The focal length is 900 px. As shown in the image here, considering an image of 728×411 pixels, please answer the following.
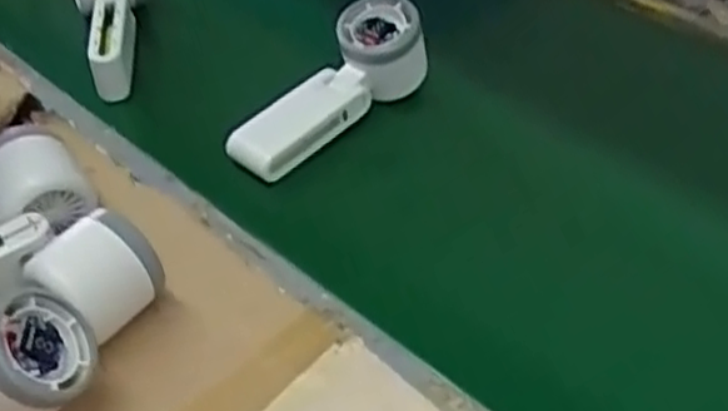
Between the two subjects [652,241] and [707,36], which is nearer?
[707,36]

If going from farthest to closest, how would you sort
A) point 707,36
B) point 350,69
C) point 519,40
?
point 519,40 > point 707,36 > point 350,69

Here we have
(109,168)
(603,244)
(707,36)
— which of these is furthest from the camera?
(603,244)

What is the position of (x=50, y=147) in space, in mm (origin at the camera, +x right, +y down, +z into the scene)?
(-184, -34, 531)

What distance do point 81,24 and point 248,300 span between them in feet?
1.239

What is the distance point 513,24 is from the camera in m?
1.070

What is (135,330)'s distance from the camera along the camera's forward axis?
1.624 ft

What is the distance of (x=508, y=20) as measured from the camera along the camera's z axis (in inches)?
42.37

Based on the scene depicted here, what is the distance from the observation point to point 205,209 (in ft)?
1.806

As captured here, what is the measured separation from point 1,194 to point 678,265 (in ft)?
1.949

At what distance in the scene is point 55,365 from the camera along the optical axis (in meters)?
0.430

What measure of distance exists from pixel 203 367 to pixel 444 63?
752 mm

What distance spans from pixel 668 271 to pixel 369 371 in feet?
1.548

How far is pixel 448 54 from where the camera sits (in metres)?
1.142

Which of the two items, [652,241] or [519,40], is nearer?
[652,241]

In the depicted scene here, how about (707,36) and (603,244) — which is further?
(603,244)

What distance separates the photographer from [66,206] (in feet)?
1.734

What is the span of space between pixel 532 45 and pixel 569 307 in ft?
0.984

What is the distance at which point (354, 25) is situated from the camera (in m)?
0.674

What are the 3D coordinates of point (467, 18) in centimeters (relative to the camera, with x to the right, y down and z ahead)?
(12.7, -22.9, 110.8)

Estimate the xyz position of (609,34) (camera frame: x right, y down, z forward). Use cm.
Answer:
(22.7, -15.8, 83.4)

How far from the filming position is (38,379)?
0.417 metres

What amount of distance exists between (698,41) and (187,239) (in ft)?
1.590
